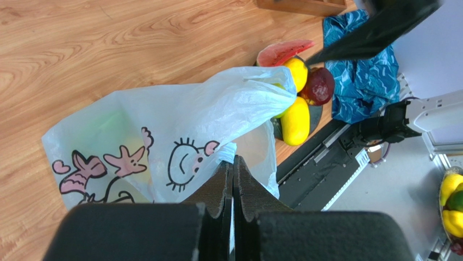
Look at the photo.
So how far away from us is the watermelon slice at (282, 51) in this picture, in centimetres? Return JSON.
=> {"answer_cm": 49}
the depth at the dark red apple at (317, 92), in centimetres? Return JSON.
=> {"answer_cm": 51}
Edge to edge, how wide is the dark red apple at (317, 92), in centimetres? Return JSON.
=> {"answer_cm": 6}
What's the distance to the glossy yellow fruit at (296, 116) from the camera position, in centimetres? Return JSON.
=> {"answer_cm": 49}
